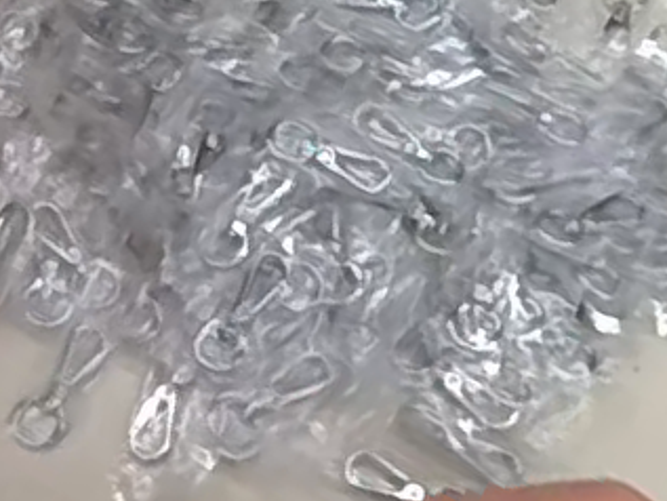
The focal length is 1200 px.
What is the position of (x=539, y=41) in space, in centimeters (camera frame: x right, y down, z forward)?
(10.5, -10.7, 61.7)

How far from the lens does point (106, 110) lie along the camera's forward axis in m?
0.542

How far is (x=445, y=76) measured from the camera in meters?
0.559

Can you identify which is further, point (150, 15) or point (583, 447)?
point (150, 15)

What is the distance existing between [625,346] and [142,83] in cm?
25.1

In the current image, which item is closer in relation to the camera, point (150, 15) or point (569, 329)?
point (569, 329)

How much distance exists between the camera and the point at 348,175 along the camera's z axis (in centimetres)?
53.7

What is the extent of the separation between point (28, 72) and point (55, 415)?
0.590 ft

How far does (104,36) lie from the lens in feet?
1.918

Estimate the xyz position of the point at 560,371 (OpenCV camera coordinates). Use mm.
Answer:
(97, 52, 528)

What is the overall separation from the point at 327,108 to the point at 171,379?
144 millimetres

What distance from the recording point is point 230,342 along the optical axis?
515mm

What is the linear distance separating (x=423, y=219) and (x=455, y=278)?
0.035 meters

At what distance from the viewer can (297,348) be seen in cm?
51.9

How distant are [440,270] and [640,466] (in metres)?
0.118

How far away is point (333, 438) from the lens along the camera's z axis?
0.514 metres

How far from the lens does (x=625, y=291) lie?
55.6cm

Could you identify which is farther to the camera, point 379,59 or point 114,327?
point 379,59

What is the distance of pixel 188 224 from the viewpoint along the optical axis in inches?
20.68

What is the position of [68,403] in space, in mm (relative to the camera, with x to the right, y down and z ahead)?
(-113, 65, 510)

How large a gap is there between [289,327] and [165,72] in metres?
0.137
